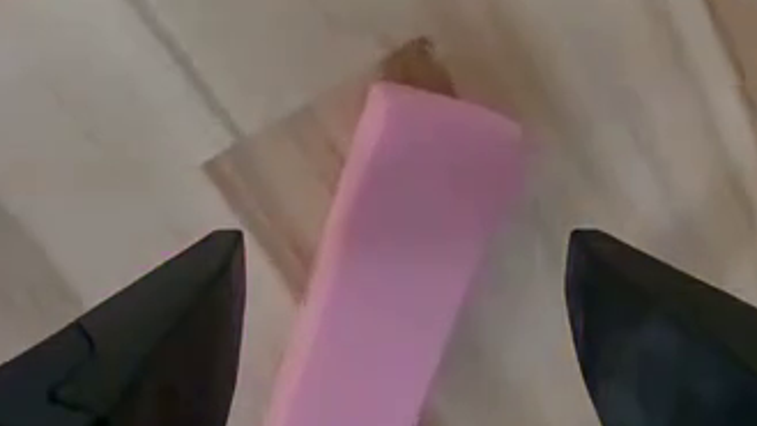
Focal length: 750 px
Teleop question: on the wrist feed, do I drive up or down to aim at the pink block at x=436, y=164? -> In the camera picture, the jaws need to travel toward the pink block at x=436, y=164 by going up.
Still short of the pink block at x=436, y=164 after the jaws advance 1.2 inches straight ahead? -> no
